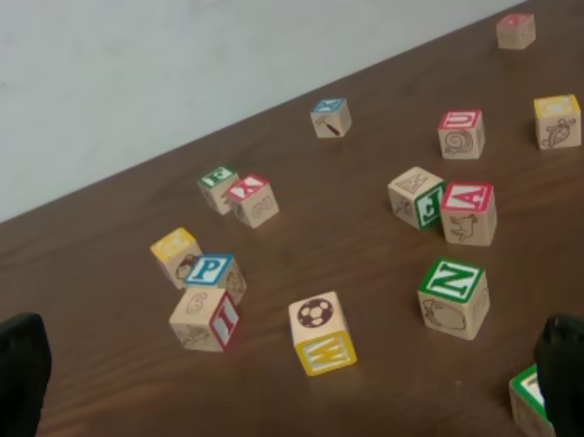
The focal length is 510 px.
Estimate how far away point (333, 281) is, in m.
0.35
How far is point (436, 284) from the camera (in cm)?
27.9
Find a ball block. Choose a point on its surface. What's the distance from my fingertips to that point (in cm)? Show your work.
Where the fingertips would meet: at (283, 342), depth ≈ 9.5 cm
Ball block: at (414, 188), depth ≈ 35.9 cm
Ahead = object depth − fingertip depth = 35.9 − 9.5 = 26.4 cm
Right of the fingertips ≈ 9.0 cm
Down from the fingertips ≈ -1.6 cm
Distance = √(ahead² + right² + down²) = √(26.4² + 9.0² + (-1.6)²) = 27.9 cm
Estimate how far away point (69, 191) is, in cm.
60.9
